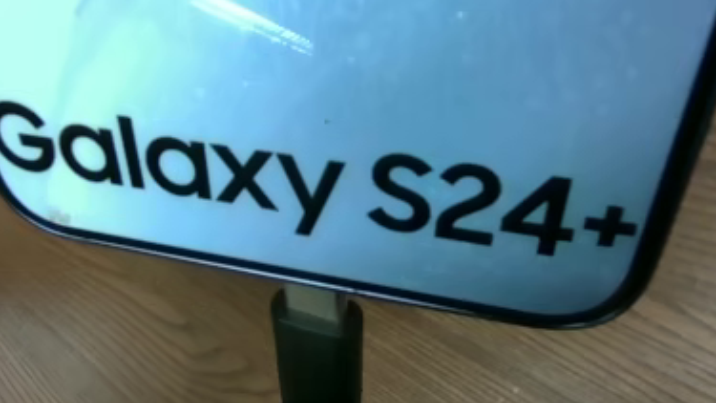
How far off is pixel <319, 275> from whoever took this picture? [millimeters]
About 68 millimeters.

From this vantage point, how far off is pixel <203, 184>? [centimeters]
About 6.4 centimeters.

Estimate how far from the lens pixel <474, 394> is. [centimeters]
About 37.1 centimeters.

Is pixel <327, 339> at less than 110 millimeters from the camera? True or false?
True.

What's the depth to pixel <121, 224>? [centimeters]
About 6.9 centimeters.

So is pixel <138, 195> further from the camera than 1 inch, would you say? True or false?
True.

